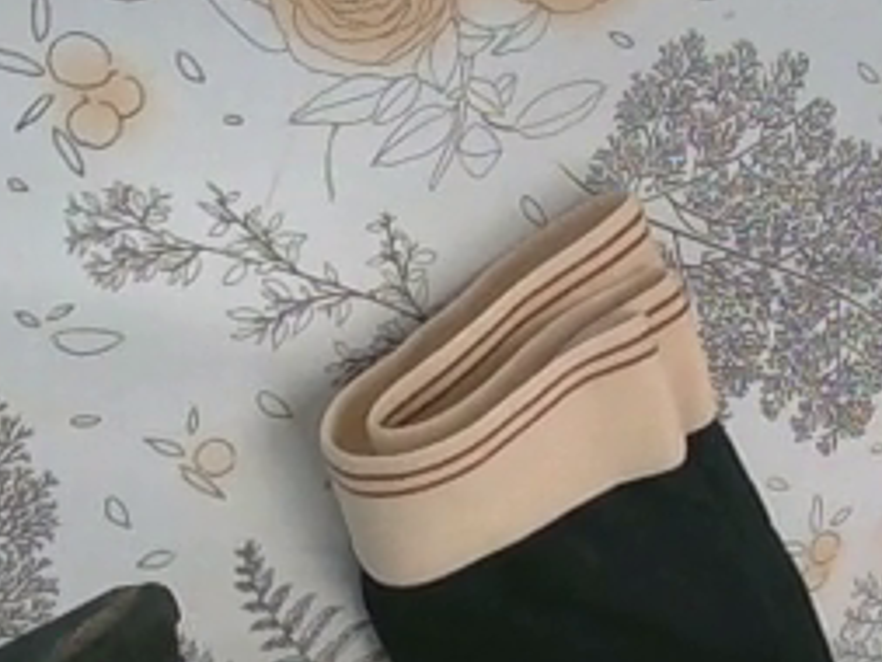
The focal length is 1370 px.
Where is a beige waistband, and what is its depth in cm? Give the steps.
Pixel: (556, 388)
Edge pixels: (460, 296), (563, 513)
Span in the image = √((563 - 460)² + (513 - 296)²) = 240 px
True span ≈ 4.5 cm
Distance from the camera = focal length · true span / span in the image = 1370 · 4.5 / 240 = 25.7 cm
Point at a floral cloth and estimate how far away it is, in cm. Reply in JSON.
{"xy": [50, 22], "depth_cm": 20.8}
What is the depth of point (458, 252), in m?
0.260
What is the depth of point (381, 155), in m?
0.245
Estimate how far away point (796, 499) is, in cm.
33.4
